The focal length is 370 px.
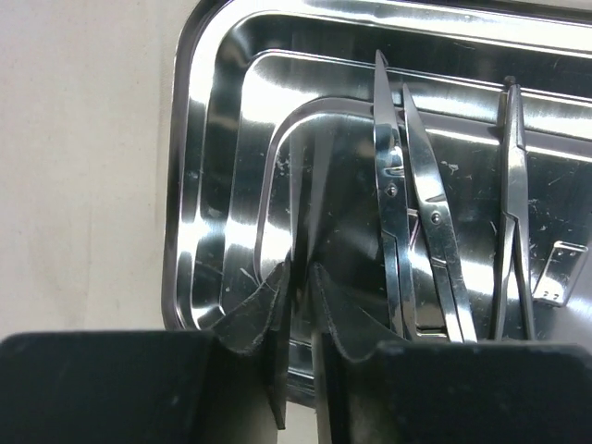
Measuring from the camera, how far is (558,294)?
13.5 centimetres

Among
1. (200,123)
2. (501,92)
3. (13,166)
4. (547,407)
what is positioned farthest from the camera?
(13,166)

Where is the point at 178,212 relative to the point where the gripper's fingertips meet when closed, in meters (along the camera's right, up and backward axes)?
(-0.052, 0.024, -0.004)

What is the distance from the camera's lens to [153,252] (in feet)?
0.54

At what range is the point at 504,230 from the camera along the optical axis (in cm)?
13.0

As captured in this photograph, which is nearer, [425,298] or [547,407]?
[547,407]

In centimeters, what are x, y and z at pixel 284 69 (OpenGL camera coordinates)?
(-0.7, 5.7, -13.1)

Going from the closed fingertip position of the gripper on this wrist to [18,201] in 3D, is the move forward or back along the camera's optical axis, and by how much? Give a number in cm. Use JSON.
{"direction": "forward", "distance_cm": 2.2}

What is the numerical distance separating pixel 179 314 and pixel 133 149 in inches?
2.99

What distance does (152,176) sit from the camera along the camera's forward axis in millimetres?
155

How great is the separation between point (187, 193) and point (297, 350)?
0.08 metres

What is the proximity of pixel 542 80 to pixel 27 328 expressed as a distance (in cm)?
25.9

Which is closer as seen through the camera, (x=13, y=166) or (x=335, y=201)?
(x=335, y=201)

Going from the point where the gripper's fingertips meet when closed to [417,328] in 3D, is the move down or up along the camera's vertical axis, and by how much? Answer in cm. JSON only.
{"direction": "down", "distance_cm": 2.2}

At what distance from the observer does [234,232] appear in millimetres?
151

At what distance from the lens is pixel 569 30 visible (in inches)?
4.44

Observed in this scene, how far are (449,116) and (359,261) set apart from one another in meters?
0.06

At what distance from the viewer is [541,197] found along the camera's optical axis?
4.99 inches

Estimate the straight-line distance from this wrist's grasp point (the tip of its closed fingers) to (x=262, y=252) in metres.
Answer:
0.02

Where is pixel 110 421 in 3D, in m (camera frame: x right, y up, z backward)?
(-0.016, -0.016, -0.029)

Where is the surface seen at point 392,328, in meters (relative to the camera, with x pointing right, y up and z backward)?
(0.035, -0.040, -0.144)

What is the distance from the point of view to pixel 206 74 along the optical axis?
13.6 cm

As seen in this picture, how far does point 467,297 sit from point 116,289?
0.16 metres

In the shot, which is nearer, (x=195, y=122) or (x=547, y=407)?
(x=547, y=407)

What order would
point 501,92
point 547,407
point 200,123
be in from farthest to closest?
point 200,123 → point 501,92 → point 547,407

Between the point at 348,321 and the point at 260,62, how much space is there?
0.323ft

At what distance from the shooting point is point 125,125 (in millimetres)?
151
